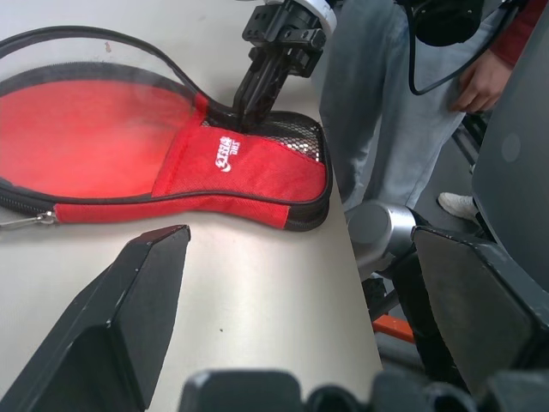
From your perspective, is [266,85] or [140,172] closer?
[140,172]

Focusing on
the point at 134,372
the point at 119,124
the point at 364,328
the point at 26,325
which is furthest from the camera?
the point at 119,124

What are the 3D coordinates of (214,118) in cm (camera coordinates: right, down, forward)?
(-5.0, -7.3, 27.6)

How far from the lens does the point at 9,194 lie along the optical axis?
0.193 meters

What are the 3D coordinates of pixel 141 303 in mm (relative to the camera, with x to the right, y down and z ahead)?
(-27, 19, 68)

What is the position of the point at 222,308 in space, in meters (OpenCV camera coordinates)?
(-0.030, 0.057, 0.193)

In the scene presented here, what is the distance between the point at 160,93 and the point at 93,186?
113 millimetres

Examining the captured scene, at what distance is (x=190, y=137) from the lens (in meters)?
0.245

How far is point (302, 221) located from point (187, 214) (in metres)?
0.078

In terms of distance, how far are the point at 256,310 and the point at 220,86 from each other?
0.238 meters

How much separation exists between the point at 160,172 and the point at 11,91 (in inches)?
5.41

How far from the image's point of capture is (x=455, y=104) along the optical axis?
619 millimetres

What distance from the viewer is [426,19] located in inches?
12.03

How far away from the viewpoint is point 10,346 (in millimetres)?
159

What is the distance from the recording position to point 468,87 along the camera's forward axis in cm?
57.6

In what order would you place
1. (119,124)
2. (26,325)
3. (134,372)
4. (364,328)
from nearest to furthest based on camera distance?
(134,372), (26,325), (364,328), (119,124)

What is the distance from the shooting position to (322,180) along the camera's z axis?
25.0cm

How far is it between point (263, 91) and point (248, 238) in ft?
0.418

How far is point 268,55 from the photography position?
280mm

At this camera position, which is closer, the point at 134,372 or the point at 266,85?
the point at 134,372

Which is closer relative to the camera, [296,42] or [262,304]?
[262,304]

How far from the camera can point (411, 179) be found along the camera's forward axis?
794 millimetres

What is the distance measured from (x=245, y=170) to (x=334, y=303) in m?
0.105
